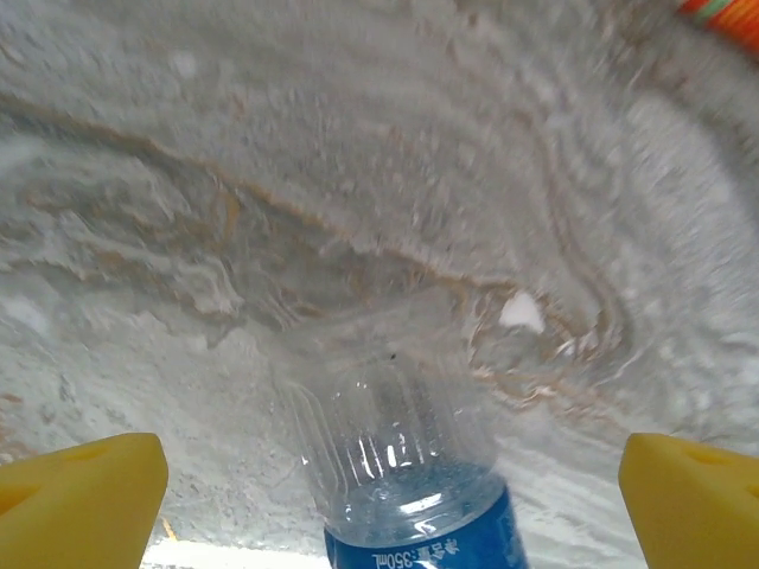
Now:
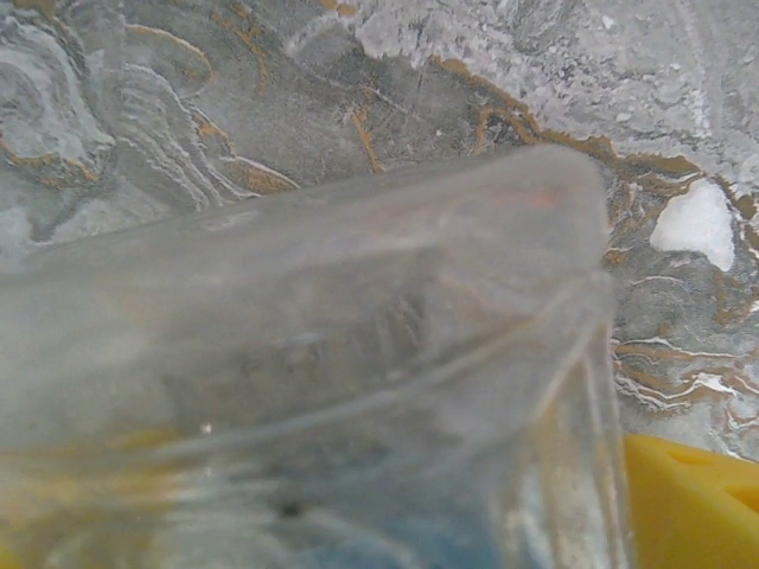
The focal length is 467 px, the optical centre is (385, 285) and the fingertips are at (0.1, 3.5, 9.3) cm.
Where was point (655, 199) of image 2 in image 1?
[498, 302]
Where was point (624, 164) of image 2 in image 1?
[481, 288]
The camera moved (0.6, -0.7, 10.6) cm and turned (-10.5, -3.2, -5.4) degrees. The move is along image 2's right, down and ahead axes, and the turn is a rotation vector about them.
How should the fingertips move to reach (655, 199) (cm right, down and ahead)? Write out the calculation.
In image 1: (498, 302)
Lens distortion: small
Corrected for the turn = (498, 302) rotated by (10.5, 3.2, 5.4) degrees = (529, 228)
Parallax in x = 529 − 655 = -126 px
Pixels from centre = 529 − 385 = 144 px
Depth = (focal length × move right − pixels from centre × move ahead) / parallax = (467 × 0.6 − 144 × 10.6) / (-126) = (280.2 − 1526.4) / (-126) = -1246.2 / (-126) = 9.9 cm
Right of the camera = (x − centre x) × depth / focal length = (655 − 385) × 9.9 / 467 = 5.7 cm
Down from the camera = (y − centre y) × depth / focal length = (199 − 285) × 9.9 / 467 = -1.8 cm
Offset = (right, down, depth) − fingertips = (5.7, -1.8, 9.9) − (0.1, 3.5, 9.3) = (5.6, -5.3, 0.6) cm
Between the fingers? no
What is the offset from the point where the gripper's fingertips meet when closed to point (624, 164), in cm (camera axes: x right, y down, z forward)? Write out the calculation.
In image 1: (481, 288)
Lens distortion: small
Corrected for the turn = (481, 288) rotated by (10.5, 3.2, 5.4) degrees = (513, 212)
Parallax in x = 513 − 624 = -111 px
Pixels from centre = 513 − 385 = 128 px
Depth = (focal length × move right − pixels from centre × move ahead) / parallax = (467 × 0.6 − 128 × 10.6) / (-111) = (280.2 − 1356.8) / (-111) = -1076.6 / (-111) = 9.7 cm
Right of the camera = (x − centre x) × depth / focal length = (624 − 385) × 9.7 / 467 = 5.0 cm
Down from the camera = (y − centre y) × depth / focal length = (164 − 285) × 9.7 / 467 = -2.5 cm
Offset = (right, down, depth) − fingertips = (5.0, -2.5, 9.7) − (0.1, 3.5, 9.3) = (4.9, -6.0, 0.4) cm
Between the fingers? no
